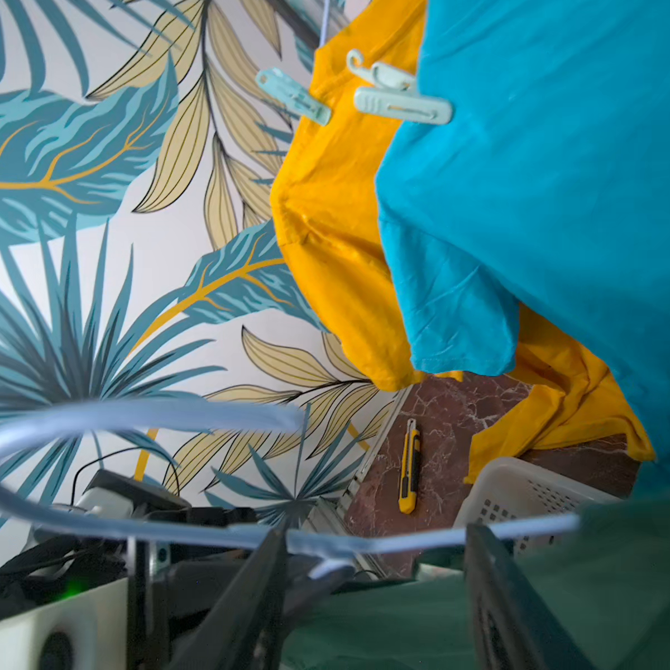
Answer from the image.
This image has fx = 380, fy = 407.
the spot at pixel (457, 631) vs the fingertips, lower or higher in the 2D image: Lower
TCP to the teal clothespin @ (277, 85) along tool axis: 25.7 centimetres
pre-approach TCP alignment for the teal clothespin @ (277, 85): Left: 7.3 centimetres, up: 11.4 centimetres
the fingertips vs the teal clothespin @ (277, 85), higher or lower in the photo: Lower
